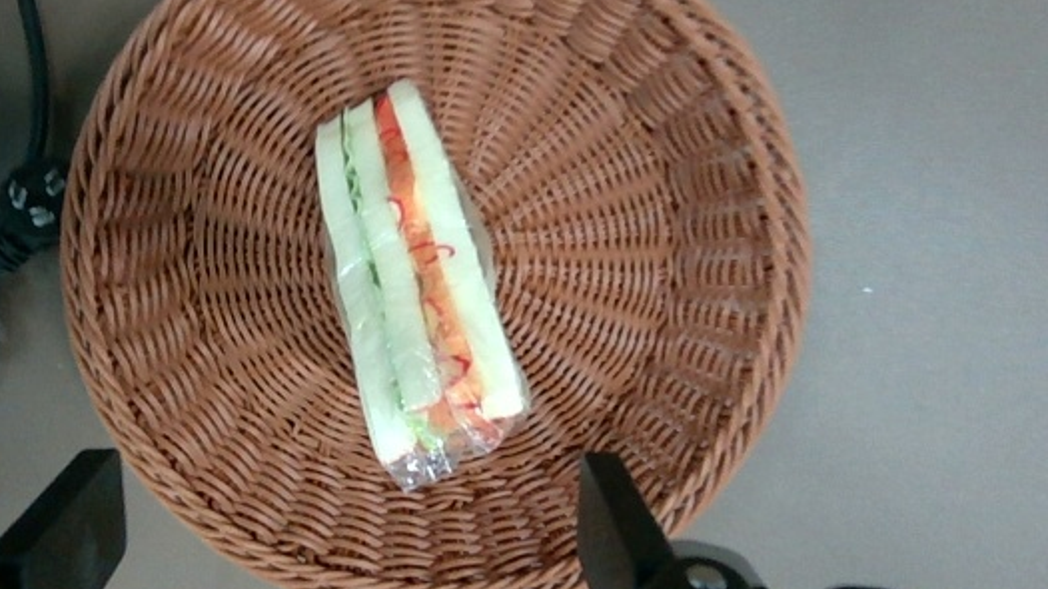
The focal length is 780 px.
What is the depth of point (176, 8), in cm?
29.3
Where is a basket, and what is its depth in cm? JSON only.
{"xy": [611, 122], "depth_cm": 33.2}
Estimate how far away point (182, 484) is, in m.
0.317
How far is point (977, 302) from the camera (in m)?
0.353
